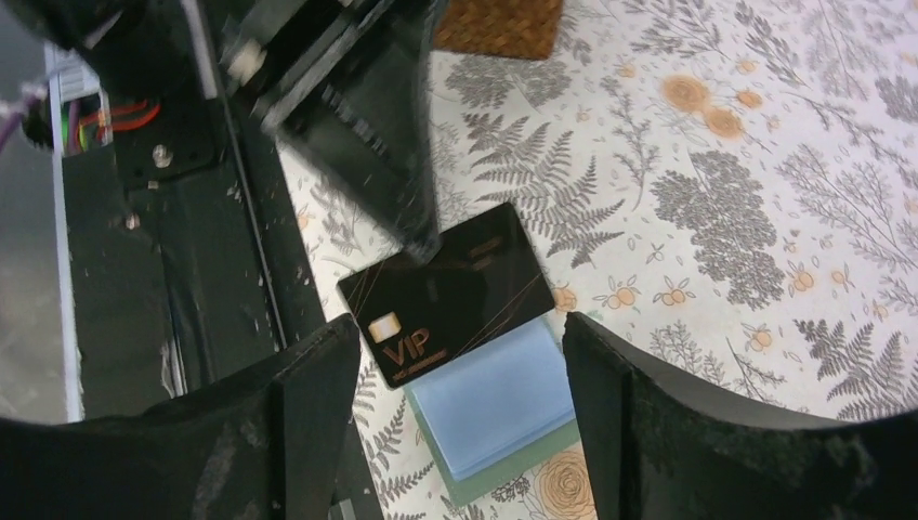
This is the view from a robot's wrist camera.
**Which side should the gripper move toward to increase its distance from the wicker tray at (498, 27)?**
Left

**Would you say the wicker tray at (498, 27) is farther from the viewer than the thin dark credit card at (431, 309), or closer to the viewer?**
Farther

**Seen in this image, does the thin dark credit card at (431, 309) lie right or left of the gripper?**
Left

